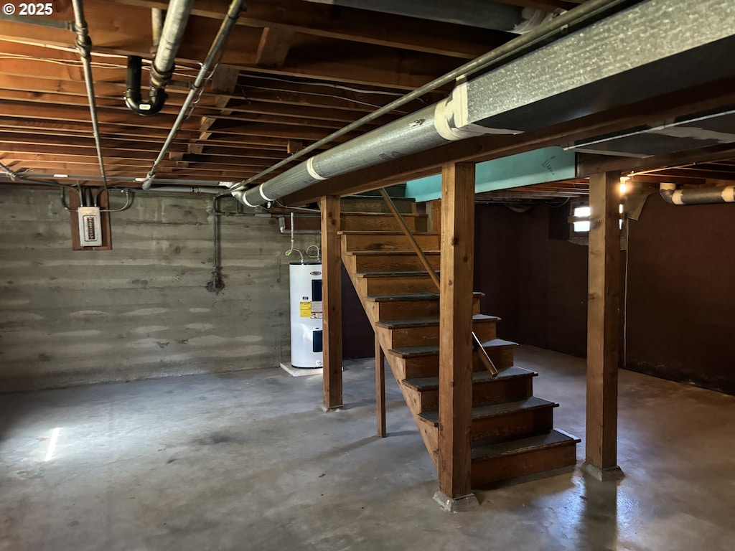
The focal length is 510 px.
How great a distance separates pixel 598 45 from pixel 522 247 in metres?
6.31

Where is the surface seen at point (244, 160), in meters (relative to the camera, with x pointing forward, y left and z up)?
(3.84, 0.93, 0.87)

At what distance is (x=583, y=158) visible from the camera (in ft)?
9.73

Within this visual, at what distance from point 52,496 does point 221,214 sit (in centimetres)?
352

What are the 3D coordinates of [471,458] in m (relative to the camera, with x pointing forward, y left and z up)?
(2.75, -0.56, -0.99)

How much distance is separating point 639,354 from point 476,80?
4.98 meters

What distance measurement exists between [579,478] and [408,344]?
50.4 inches

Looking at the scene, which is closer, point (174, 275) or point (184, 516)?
point (184, 516)

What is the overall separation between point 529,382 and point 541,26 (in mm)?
2556

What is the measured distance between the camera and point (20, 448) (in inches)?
140

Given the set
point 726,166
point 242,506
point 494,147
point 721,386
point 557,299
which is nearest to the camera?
point 494,147

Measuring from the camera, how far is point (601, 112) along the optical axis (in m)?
1.82

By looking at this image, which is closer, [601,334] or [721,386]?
[601,334]

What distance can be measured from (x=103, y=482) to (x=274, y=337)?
313cm

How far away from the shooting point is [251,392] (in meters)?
4.90

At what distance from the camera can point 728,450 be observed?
135 inches

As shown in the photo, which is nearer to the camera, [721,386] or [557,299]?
[721,386]

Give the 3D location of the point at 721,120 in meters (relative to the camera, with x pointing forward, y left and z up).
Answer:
(1.77, -1.23, 0.54)

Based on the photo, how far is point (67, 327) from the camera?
525 cm

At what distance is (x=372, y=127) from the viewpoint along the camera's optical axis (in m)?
2.87

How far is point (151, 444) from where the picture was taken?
3598mm

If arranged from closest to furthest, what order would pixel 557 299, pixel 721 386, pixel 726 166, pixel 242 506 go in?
1. pixel 242 506
2. pixel 726 166
3. pixel 721 386
4. pixel 557 299

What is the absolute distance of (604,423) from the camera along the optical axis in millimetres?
2979
